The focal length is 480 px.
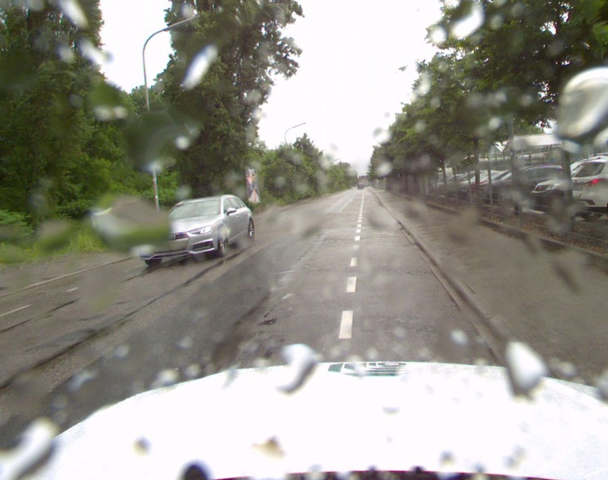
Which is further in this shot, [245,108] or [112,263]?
[245,108]

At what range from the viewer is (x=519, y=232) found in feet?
32.0

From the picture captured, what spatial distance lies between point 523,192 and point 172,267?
796cm

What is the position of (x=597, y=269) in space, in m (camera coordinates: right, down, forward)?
(4.04, 0.41, 6.16)

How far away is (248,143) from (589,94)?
29.9 m

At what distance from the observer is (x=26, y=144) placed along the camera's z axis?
125 ft

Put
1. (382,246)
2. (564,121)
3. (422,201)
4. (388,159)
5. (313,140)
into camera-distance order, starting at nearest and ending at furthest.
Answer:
(564,121), (382,246), (422,201), (388,159), (313,140)

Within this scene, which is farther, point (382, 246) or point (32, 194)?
point (32, 194)

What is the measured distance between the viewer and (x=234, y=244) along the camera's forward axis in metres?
12.1

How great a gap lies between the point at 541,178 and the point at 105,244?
15.0 metres

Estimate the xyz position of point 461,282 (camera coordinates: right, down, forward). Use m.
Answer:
(2.27, 0.59, 6.64)

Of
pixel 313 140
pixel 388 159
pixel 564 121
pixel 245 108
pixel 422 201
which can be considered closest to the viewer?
pixel 564 121

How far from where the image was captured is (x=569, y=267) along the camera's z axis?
647 centimetres

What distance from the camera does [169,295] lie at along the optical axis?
11.3 metres

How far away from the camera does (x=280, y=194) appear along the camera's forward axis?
50.5m

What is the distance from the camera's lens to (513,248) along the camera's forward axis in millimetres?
8449

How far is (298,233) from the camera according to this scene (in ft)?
51.3

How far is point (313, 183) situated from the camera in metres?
70.2

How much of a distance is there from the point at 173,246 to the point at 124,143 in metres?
54.3

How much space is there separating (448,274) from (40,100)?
126 ft

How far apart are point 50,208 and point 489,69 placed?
39951mm

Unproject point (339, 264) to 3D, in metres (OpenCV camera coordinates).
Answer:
(0.72, 0.42, 8.89)

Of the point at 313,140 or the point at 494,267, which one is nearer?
the point at 494,267
